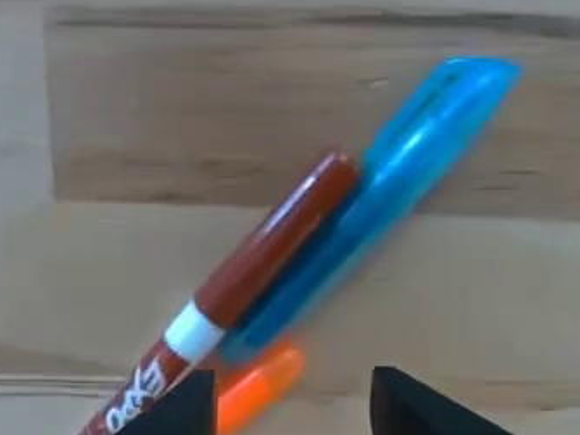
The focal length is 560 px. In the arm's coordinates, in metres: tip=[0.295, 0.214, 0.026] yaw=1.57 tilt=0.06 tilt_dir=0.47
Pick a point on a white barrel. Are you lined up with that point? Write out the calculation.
White barrel: pixel (201, 328)
Where the gripper would land: (285, 316)
Error right in the picture ≈ -0.021 m
Error up in the picture ≈ -0.002 m
Picture right, in the arm's axes = (cos(yaw), sin(yaw)) = (cos(1.57), sin(1.57)) = (0.001, 1.000)
Picture up, in the arm's axes = (-sin(yaw), cos(yaw)) = (-1.000, 0.001)
Move = error right × picture right + error up × picture up = -0.021 × (0.001, 1.000) + (-0.002) × (-1.000, 0.001) = (0.002, -0.021) m
New position = tip + move = (0.295, 0.214) + (0.002, -0.021) = (0.297, 0.193) m
Length of the move = √(0.002² + (-0.021)²) = 0.021 m
Lined up (within 0.02 m)? 0.021 ≥ 0.02, so no
